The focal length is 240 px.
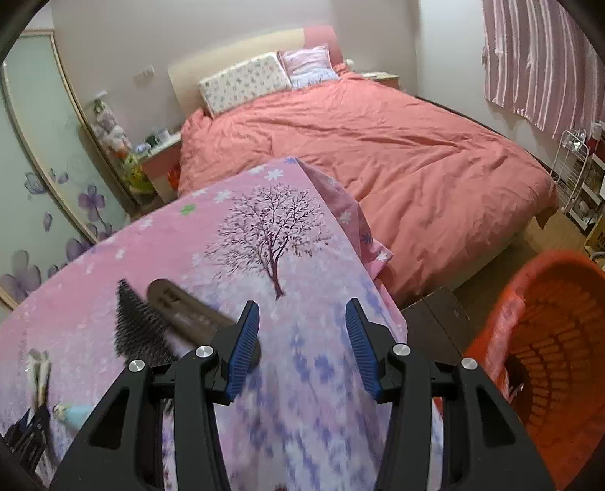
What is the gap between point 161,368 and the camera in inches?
2.74

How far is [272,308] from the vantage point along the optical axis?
0.505 ft

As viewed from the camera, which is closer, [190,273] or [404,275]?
[190,273]

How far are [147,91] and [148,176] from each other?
77.1 centimetres

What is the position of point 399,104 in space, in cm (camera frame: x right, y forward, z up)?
(53.5, 105.9, 78.2)

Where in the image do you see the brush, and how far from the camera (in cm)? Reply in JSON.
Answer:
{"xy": [142, 327], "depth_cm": 15.8}

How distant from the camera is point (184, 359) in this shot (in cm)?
7.0

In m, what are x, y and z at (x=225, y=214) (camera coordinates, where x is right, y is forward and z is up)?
(-0.079, 0.234, 0.032)

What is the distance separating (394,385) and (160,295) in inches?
6.64

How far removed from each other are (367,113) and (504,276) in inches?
40.50

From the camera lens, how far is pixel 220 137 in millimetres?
1159

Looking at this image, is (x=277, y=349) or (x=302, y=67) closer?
(x=277, y=349)

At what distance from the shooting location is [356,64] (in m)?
1.836

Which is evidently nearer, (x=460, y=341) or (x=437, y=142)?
(x=460, y=341)

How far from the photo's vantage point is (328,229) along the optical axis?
0.191 meters

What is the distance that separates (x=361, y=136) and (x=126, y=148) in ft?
6.146

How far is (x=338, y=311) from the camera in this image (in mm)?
143

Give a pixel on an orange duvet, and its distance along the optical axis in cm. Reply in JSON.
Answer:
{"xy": [380, 151], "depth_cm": 75.0}

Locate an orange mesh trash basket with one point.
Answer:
[549,366]

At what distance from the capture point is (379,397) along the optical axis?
0.064 meters
